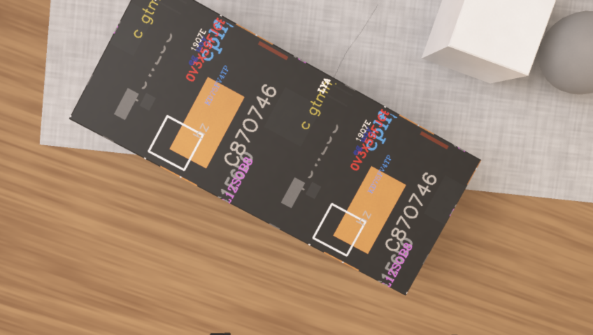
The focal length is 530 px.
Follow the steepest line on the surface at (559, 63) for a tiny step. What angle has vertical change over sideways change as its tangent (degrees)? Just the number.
64
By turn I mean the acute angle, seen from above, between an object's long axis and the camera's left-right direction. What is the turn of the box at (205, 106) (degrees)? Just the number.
29
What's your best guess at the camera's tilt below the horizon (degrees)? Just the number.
85
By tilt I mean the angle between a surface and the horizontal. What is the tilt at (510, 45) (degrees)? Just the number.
0
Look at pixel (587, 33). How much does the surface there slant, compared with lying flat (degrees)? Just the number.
35
